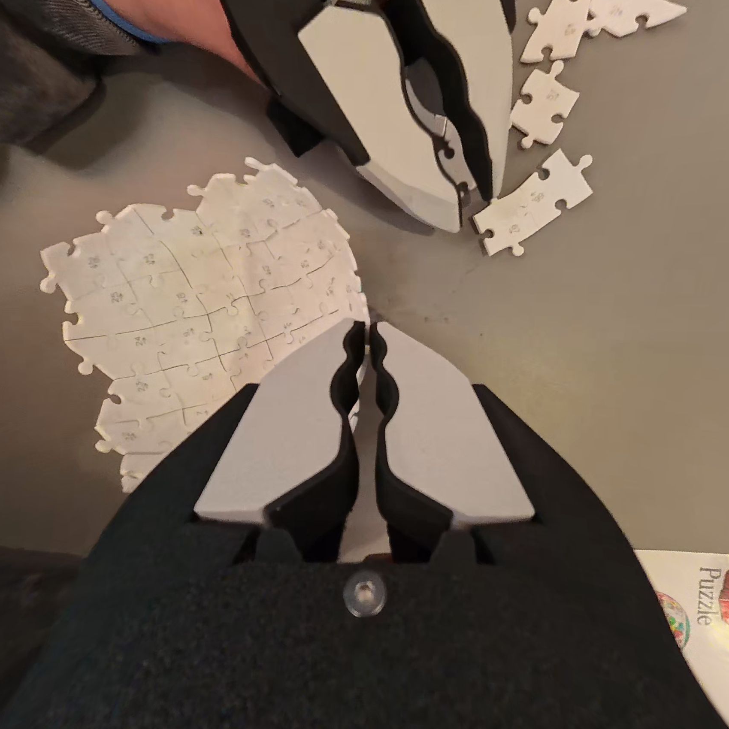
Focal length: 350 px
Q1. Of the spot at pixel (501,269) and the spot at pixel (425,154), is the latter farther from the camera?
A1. no

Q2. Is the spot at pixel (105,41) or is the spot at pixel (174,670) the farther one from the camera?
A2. the spot at pixel (105,41)

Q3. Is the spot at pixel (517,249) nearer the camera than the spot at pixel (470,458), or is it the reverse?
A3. the spot at pixel (470,458)

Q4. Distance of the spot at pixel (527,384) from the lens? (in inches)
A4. around 7.6 inches

